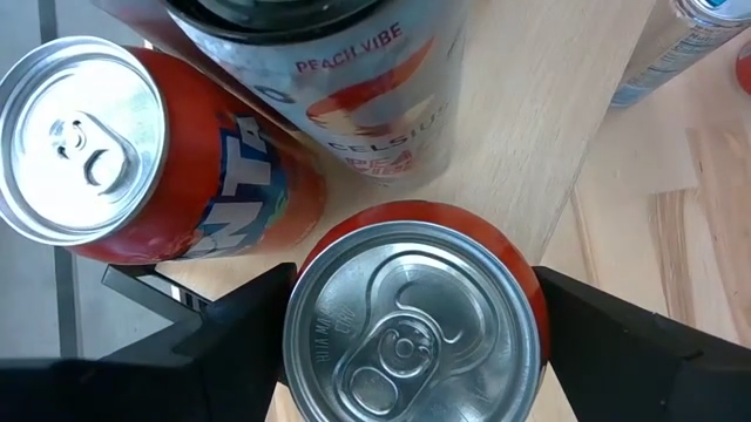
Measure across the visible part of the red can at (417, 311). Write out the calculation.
Physical span ≈ 5.9 cm
Endpoints: (286, 311), (546, 311)
Span in the image = 546 - 286 = 260 px
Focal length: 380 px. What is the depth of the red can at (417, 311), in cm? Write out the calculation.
Depth = focal length · physical span / span in the image = 380 · 5.9 / 260 = 8.6 cm
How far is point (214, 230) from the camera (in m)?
0.11
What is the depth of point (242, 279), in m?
0.21
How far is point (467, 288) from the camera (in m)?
0.08
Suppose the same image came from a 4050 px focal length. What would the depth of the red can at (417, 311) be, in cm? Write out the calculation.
Depth = focal length · physical span / span in the image = 4050 · 5.9 / 260 = 91.9 cm
